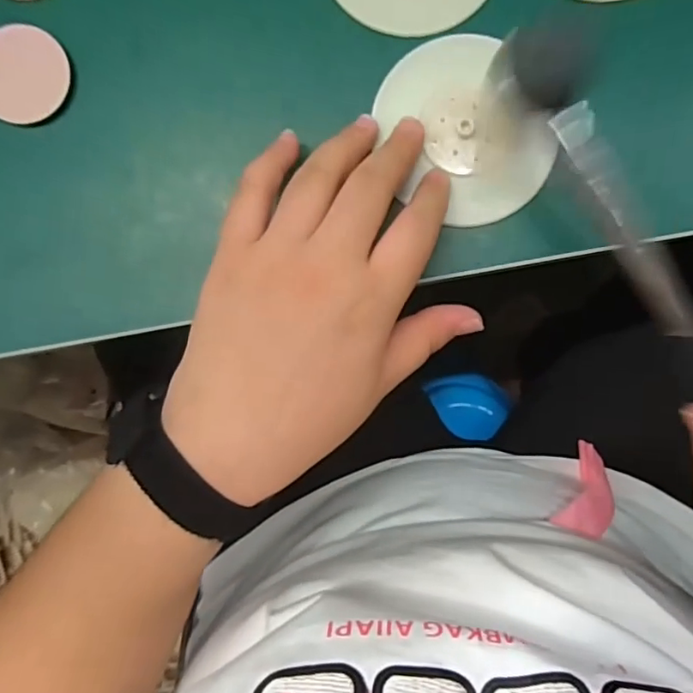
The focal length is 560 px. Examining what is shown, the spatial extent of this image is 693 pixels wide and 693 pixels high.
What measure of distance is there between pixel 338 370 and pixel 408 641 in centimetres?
10.9

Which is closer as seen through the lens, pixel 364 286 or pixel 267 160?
pixel 364 286

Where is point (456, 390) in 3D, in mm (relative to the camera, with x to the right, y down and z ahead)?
(114, 45, 564)

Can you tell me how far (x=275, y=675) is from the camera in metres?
0.209

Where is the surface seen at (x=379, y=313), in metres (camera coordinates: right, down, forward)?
(0.014, -0.013, 0.224)

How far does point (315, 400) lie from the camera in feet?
0.739

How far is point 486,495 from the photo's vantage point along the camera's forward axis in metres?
0.345

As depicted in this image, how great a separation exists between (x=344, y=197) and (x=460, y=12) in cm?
11.3

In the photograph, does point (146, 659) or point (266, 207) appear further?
point (146, 659)

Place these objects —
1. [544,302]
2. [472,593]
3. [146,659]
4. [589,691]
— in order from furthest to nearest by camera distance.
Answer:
[544,302] → [146,659] → [472,593] → [589,691]

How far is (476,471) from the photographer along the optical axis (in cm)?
36.7

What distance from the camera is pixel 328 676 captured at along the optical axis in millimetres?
205

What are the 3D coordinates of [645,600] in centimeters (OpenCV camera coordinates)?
(14.3, 12.1, 25.4)

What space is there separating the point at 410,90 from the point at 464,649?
0.243 metres

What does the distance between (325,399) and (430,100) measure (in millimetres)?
148

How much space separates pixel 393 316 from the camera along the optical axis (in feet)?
0.753

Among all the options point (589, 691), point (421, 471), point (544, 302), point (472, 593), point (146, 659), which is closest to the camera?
point (589, 691)

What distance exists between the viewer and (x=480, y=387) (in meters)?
0.571

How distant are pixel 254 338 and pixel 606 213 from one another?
0.153 metres

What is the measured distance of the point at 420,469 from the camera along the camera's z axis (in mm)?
376

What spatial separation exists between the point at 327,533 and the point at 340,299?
20.0cm

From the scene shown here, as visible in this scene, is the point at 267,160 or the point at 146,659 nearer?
the point at 267,160

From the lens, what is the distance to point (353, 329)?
220 mm
